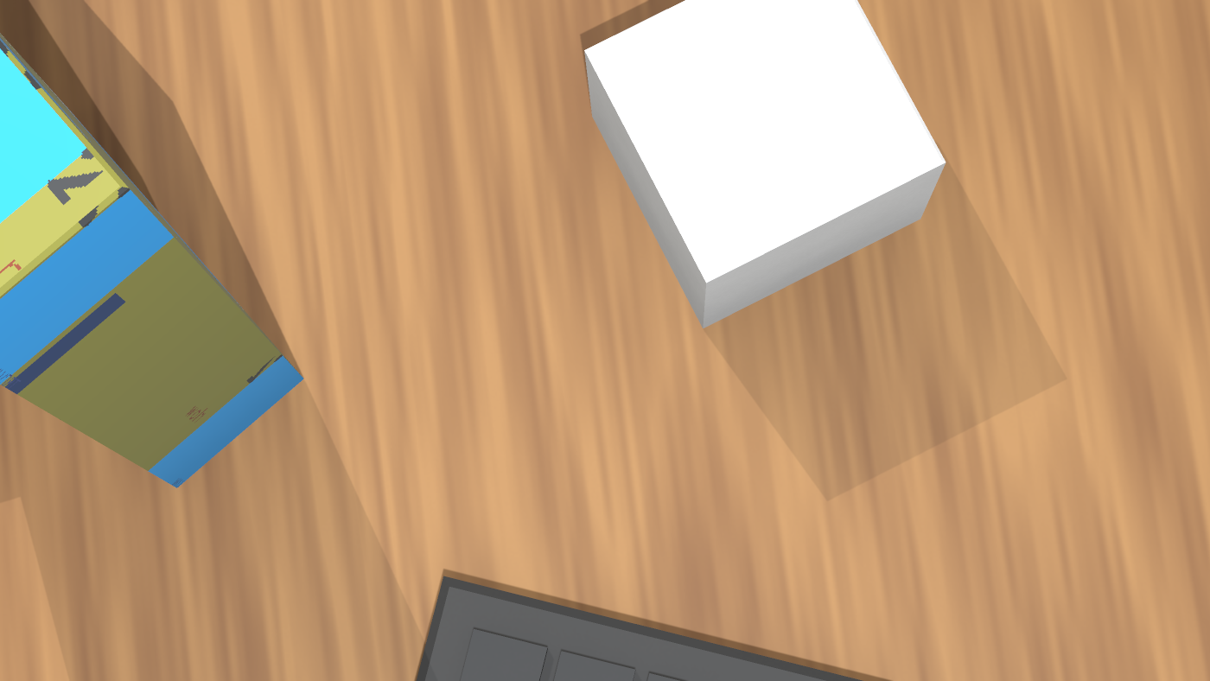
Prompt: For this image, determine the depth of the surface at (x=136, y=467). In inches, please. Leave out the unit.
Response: 22

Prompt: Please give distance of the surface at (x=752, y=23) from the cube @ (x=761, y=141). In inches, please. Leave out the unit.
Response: 1

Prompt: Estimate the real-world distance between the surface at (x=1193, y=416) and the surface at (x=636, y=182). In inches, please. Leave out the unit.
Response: 5

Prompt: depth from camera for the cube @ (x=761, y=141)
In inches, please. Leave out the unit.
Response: 20

